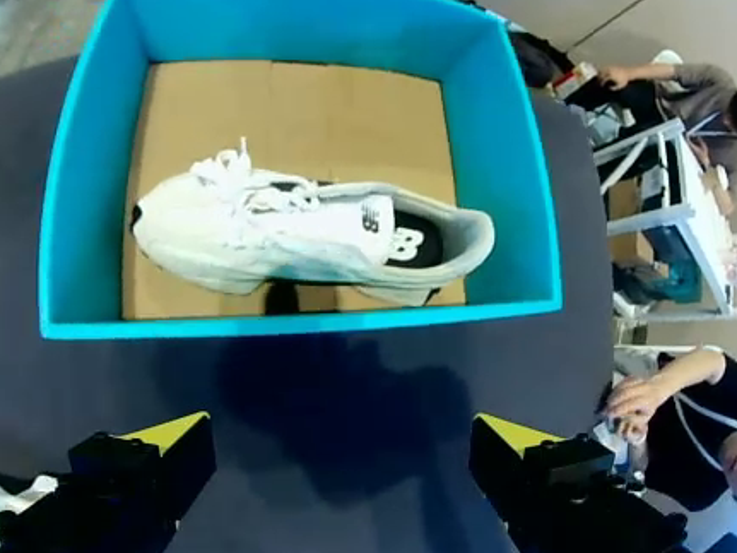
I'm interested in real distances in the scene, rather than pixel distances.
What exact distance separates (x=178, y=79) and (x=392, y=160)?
255mm

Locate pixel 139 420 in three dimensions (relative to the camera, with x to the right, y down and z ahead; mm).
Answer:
(-218, 137, 274)

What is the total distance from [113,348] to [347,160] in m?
0.303

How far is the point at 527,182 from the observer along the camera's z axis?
291 millimetres

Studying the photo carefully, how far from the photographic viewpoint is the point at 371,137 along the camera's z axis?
0.375 m

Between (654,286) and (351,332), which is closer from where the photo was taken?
(351,332)

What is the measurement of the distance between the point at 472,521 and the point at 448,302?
293 millimetres

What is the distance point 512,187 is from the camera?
31.2 cm

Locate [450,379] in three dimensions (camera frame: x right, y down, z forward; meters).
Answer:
(0.092, 0.113, 0.381)

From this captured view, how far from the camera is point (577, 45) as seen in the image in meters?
1.498

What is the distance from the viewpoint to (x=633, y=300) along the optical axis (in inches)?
56.55

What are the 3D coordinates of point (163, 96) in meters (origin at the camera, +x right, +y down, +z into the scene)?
(-0.213, -0.194, 0.303)

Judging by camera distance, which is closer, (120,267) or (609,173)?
(120,267)

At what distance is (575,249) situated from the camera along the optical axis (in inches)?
18.52

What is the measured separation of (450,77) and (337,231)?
0.281 m

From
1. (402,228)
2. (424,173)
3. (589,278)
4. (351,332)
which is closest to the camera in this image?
(402,228)

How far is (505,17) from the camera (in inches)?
58.47

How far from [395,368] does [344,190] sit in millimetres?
194

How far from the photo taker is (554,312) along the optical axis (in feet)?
1.453

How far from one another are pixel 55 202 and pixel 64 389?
0.214m

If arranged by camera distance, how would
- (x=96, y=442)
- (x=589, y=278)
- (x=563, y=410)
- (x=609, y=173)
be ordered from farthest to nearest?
(x=609, y=173) → (x=589, y=278) → (x=563, y=410) → (x=96, y=442)

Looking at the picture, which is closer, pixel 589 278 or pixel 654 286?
pixel 589 278

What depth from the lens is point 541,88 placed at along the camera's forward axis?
1.634m
